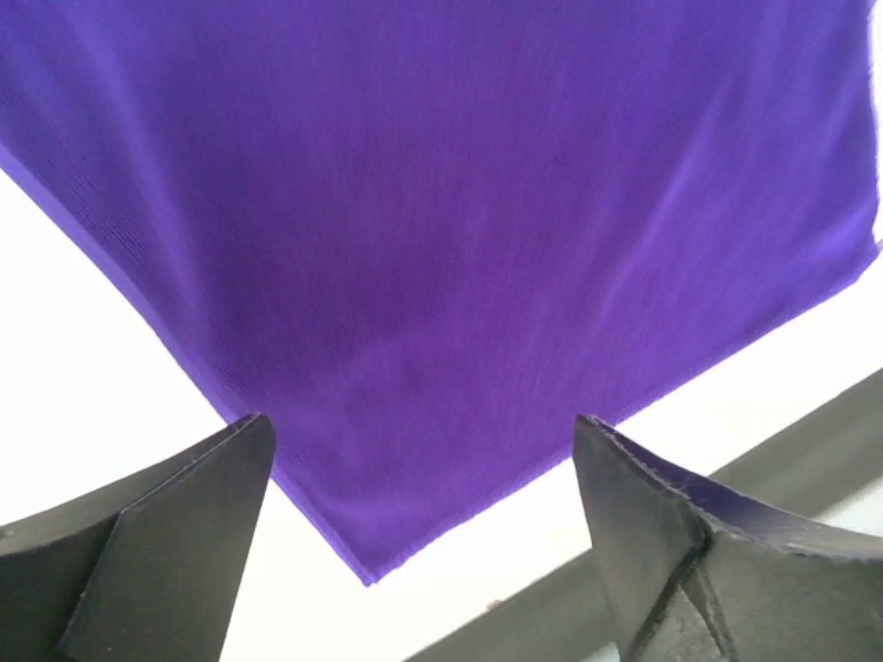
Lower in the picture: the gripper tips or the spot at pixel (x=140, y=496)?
the spot at pixel (x=140, y=496)

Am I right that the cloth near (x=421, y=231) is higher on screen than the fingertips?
yes

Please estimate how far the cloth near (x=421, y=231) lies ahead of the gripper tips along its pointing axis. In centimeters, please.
7.7 cm

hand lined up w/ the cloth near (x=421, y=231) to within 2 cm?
yes

